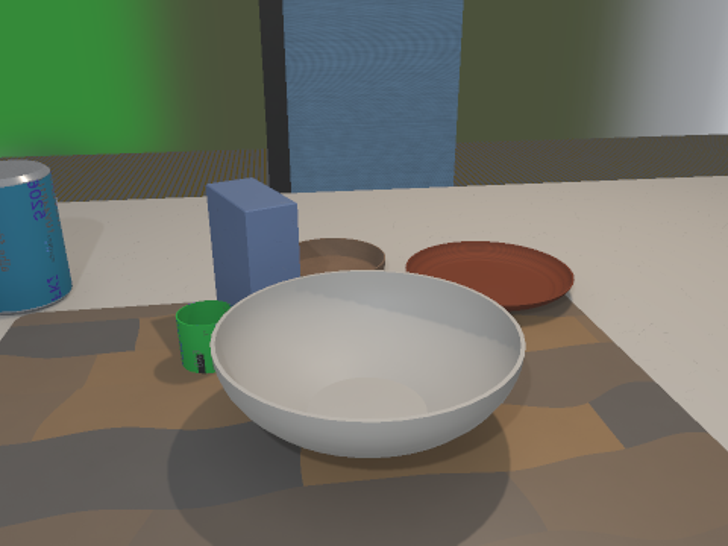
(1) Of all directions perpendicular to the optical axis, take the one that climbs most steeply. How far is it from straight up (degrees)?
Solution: 23 deg
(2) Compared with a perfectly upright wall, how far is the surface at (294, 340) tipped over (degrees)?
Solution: 48 deg
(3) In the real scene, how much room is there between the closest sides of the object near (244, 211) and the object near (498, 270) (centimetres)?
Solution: 10.4 cm
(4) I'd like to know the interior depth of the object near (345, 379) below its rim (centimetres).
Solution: 5.4 cm
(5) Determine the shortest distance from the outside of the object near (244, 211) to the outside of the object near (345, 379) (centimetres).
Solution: 2.2 cm
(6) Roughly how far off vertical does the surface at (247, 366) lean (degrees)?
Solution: 43 deg
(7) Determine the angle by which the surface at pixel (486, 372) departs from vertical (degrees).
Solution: 45 deg
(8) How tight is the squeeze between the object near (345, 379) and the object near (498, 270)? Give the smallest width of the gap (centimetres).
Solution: 6.4 cm
